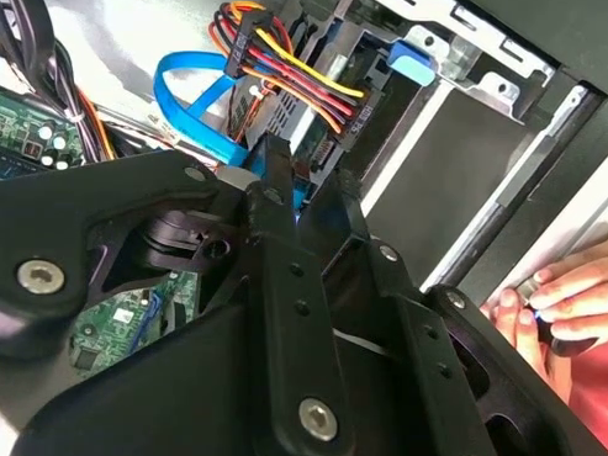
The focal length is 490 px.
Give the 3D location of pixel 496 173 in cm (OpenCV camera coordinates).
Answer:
(8.4, -2.4, 22.0)

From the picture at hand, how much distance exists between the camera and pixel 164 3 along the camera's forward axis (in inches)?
11.21

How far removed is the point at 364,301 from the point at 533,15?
0.111 metres

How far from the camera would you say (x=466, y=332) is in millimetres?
118

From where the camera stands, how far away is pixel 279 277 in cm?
8.9

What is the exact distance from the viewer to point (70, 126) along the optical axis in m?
0.287

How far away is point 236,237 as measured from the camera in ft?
0.382

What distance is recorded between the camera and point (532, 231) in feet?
0.658

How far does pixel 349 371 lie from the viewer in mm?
89

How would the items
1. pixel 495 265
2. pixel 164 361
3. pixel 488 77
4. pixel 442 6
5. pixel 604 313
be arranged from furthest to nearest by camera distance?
pixel 604 313
pixel 495 265
pixel 488 77
pixel 442 6
pixel 164 361

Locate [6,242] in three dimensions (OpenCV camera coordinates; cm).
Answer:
(-4.4, 0.2, 6.9)

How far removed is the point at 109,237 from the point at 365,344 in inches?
2.11

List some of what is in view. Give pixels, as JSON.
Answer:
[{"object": "blue data cable", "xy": [193, 99]}]

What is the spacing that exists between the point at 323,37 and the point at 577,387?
54.3 centimetres

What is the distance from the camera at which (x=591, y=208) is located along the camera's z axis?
43.9 cm

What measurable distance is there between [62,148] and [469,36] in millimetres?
243

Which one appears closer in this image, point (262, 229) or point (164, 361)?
point (164, 361)
